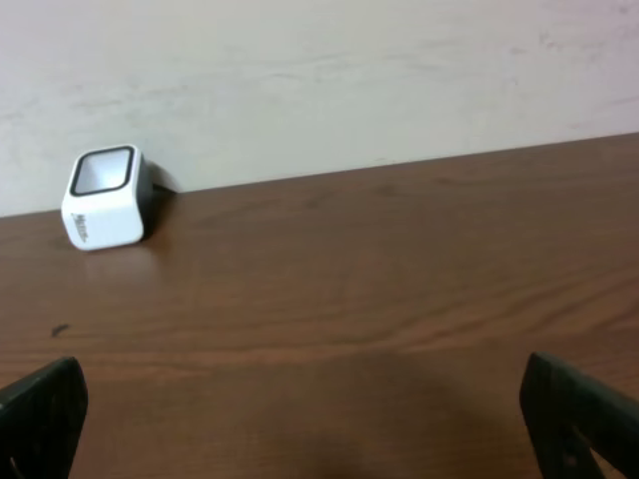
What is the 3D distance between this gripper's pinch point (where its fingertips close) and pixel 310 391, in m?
0.210

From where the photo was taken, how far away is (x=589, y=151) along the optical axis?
55.5cm

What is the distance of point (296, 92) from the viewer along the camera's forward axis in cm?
54.5

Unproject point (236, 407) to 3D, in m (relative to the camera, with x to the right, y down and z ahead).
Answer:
(-0.056, 0.114, 0.289)

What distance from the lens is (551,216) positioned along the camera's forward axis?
1.443ft

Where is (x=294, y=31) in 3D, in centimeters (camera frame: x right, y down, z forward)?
(-2.9, -24.7, 50.8)

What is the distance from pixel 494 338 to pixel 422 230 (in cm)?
15.5

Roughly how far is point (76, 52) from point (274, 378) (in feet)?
1.538

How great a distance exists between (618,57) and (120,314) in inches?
25.12

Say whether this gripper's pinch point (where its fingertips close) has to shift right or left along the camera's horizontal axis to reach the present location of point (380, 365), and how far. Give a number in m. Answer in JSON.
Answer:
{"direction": "right", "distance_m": 0.047}

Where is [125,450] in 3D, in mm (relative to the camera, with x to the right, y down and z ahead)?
(-125, 136, 271)

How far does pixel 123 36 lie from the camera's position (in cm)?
50.3

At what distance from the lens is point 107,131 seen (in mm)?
560

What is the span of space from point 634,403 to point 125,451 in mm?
285

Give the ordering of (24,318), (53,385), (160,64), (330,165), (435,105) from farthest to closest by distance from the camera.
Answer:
(330,165), (435,105), (160,64), (24,318), (53,385)

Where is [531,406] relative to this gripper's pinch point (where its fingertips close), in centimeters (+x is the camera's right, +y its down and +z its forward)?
(5.1, 0.2, 0.1)

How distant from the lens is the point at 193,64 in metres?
0.523

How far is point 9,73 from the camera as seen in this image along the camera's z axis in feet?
1.699

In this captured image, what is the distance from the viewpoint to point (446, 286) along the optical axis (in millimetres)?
368

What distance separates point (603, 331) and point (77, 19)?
0.610 metres

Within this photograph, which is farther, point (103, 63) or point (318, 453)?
point (103, 63)

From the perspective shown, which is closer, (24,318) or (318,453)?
(318,453)

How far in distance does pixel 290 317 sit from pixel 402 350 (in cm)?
9.6

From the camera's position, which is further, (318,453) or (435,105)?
(435,105)

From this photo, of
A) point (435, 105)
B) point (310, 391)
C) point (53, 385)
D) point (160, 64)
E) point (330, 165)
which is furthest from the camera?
point (330, 165)

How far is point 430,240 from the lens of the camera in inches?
16.92

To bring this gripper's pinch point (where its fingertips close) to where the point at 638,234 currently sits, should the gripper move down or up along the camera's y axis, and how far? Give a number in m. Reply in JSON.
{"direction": "up", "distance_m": 0.039}
